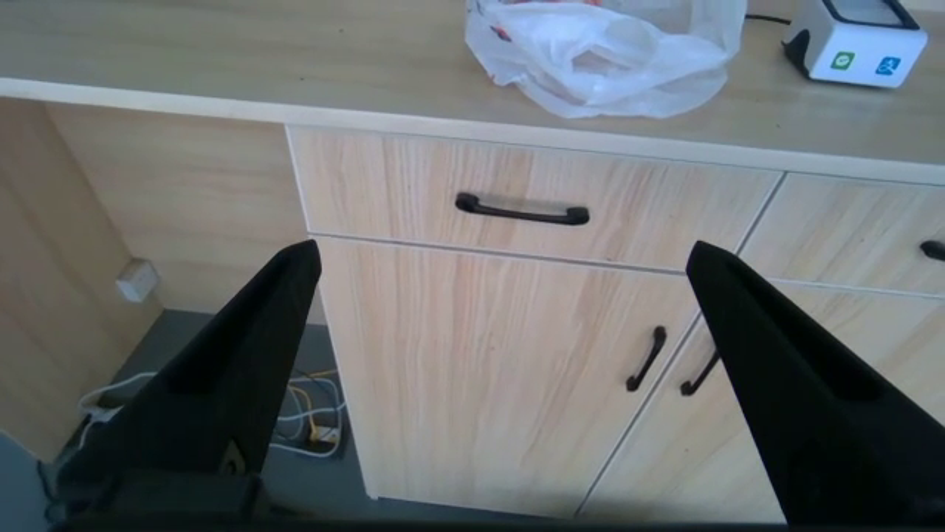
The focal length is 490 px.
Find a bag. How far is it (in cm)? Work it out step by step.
Location: (625, 58)
Endpoints: (479, 59), (728, 59)
Apparent size = 728 - 479 = 249 px
Real size: about 20.8 cm
Depth = focal length * real size / apparent size = 490 * 20.8 / 249 = 40.9 cm
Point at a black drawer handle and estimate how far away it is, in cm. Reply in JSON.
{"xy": [690, 386], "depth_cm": 63.4}
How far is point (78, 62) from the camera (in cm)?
44.5
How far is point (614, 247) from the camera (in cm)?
48.9
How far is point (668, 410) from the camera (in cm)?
69.2
